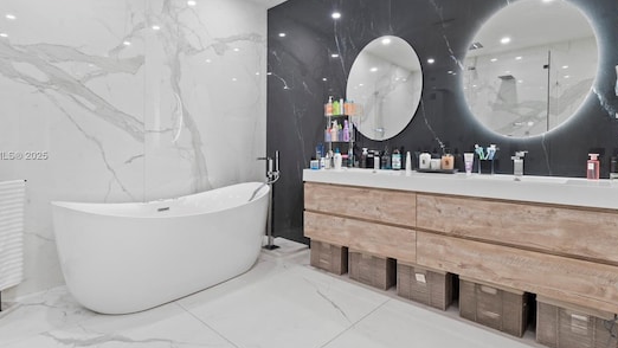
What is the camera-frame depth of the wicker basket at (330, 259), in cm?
272.5
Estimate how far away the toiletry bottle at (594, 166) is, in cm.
182.7
